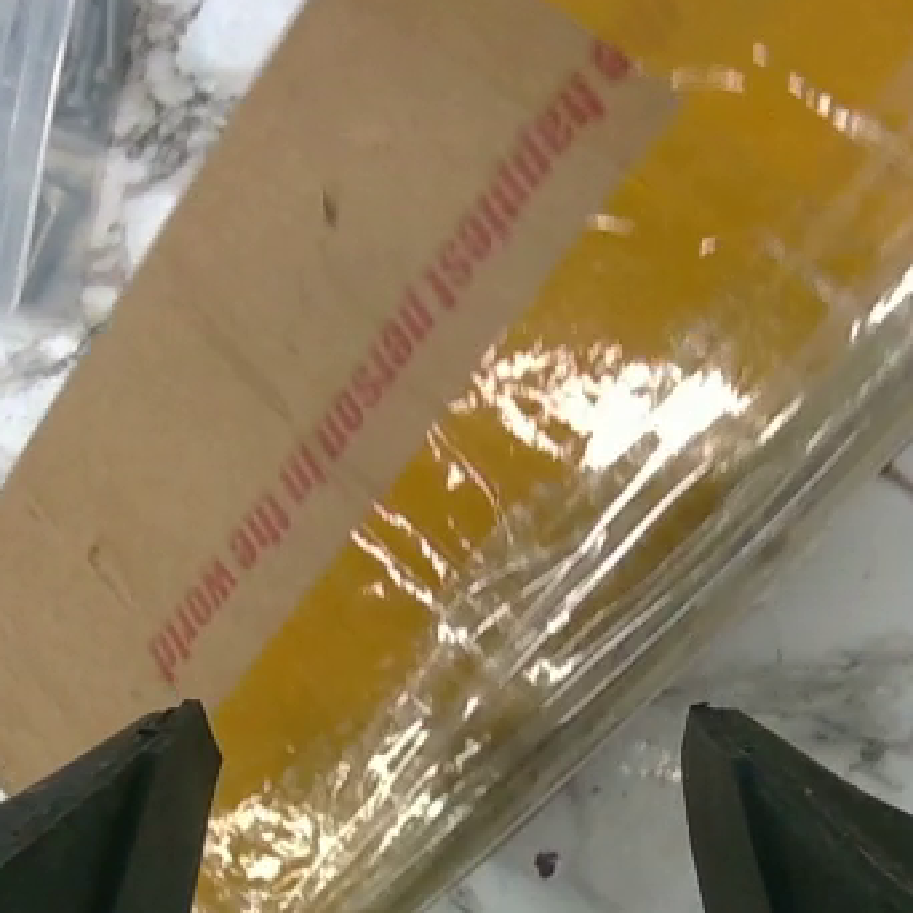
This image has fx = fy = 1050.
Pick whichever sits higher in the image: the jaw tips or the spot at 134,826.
The jaw tips are higher in the image.
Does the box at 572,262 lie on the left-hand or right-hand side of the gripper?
Right, I think.
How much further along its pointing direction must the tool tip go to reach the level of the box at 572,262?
Something like 65 mm.
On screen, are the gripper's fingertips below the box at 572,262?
Yes.
